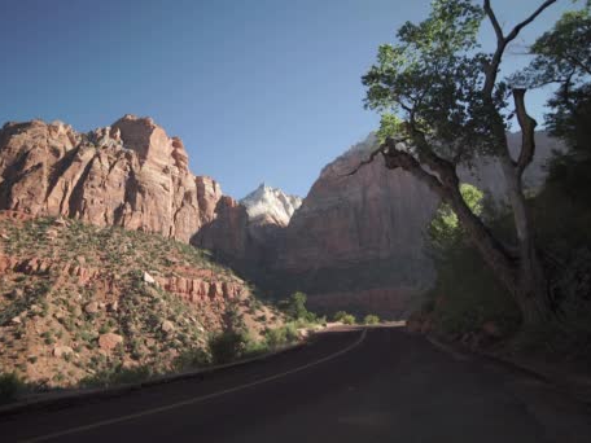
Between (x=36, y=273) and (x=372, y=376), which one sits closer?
(x=372, y=376)

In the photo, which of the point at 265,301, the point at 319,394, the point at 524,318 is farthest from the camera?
the point at 265,301

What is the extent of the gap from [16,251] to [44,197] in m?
23.0

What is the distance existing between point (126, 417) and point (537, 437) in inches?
212

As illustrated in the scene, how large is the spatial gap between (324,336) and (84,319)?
25376mm

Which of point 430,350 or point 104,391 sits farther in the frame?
point 430,350

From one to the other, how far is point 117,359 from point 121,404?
91.6ft

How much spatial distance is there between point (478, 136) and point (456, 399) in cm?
1018

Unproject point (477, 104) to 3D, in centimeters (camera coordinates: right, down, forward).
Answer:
(635, -414, 1277)

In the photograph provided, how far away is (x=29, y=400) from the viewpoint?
6.12 m

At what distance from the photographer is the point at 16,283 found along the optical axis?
120 ft

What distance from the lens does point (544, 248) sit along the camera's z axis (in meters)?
12.0

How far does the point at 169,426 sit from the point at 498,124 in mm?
13267

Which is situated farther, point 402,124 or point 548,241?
point 402,124

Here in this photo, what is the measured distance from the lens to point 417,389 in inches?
260

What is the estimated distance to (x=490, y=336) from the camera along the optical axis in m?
13.5

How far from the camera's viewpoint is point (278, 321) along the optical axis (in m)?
53.8

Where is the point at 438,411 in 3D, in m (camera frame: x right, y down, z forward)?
(1.93, 2.60, 4.90)

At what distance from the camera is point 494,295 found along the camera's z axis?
14.1m

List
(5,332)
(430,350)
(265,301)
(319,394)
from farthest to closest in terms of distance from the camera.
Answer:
1. (265,301)
2. (5,332)
3. (430,350)
4. (319,394)

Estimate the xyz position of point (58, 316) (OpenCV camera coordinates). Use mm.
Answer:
(-24013, 9653, 32766)

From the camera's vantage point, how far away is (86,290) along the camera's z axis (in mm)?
38648

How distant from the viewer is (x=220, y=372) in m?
11.1
